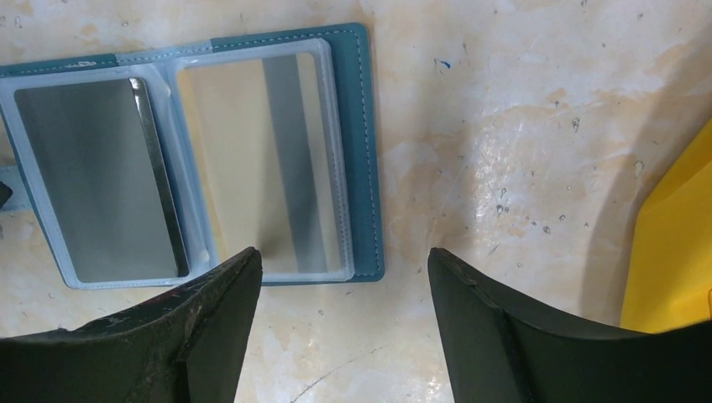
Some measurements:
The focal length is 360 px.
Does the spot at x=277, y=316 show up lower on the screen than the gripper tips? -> Yes.
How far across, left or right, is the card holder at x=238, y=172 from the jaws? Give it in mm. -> Approximately 43 mm to the left.
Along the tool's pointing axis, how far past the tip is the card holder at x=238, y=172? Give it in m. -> The card holder at x=238, y=172 is 0.022 m ahead.
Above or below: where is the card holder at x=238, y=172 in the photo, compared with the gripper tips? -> In the photo, the card holder at x=238, y=172 is above the gripper tips.
